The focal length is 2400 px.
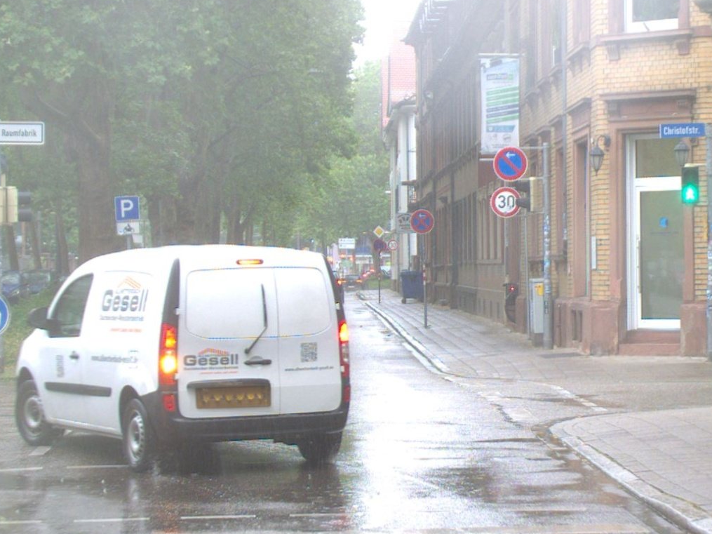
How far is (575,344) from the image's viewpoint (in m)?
41.0

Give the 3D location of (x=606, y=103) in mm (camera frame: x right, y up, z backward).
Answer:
(3970, 2569, -38063)

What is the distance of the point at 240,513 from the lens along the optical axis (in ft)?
61.7

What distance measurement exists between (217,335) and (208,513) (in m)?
1.38

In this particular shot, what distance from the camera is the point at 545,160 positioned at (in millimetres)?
41098

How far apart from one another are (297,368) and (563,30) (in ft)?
92.3

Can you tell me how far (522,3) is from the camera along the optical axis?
188ft

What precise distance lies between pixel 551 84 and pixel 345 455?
29117mm

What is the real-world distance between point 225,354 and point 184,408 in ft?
1.73

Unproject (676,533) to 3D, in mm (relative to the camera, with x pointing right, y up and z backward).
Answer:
(1924, -1589, -14380)

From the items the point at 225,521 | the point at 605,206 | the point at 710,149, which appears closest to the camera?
the point at 225,521

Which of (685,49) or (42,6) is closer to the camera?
(685,49)

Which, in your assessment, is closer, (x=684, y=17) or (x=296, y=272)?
(x=296, y=272)

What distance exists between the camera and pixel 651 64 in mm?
36695

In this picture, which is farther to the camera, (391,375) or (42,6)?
(42,6)

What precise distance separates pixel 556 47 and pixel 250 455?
98.9 feet

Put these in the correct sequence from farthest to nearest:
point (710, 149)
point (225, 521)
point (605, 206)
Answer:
point (605, 206), point (710, 149), point (225, 521)

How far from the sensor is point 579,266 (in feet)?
143

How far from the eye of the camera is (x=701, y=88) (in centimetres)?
3578

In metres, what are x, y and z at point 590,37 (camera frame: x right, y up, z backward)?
(4.02, 3.89, -41.10)

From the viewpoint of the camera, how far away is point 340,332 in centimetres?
1919

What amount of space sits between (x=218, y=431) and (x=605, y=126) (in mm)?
20730

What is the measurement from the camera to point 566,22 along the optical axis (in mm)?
46215
